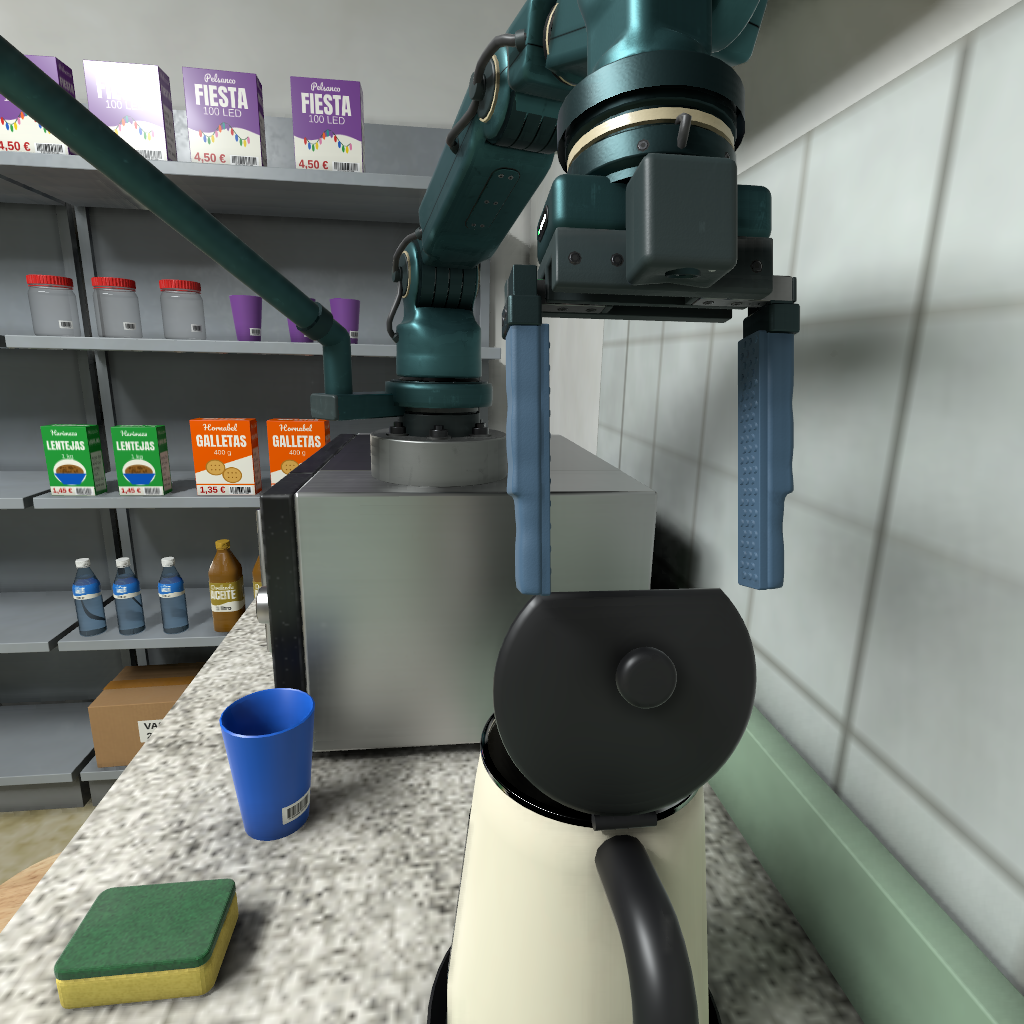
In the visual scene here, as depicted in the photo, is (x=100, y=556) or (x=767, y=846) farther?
(x=100, y=556)

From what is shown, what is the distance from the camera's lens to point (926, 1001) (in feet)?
1.117

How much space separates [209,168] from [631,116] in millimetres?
1573

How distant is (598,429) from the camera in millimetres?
1134

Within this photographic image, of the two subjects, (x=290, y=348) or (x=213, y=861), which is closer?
(x=213, y=861)

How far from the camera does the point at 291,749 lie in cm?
51.1

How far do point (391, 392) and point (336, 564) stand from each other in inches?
7.12

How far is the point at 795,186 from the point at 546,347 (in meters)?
0.426

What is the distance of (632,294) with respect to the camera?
8.65 inches

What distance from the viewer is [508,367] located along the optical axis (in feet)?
0.741

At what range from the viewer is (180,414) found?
191.6cm

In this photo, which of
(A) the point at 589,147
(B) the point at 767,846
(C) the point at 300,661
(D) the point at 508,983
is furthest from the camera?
(C) the point at 300,661

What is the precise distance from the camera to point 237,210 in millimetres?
1738

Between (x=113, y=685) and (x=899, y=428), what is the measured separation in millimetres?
2117

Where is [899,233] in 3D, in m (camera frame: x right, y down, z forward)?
(0.254, -0.183, 0.396)

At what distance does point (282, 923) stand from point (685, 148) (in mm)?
548

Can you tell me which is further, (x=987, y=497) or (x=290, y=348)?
(x=290, y=348)

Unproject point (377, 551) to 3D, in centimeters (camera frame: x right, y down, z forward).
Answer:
(-13.0, 3.8, 58.4)

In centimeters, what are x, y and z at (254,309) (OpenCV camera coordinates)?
(-65.3, -51.3, 153.0)

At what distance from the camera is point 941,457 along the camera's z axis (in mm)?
365

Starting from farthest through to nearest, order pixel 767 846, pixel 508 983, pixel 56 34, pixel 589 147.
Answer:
pixel 56 34 > pixel 767 846 > pixel 508 983 > pixel 589 147

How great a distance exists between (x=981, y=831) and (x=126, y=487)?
179.5cm

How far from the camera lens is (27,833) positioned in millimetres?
1693
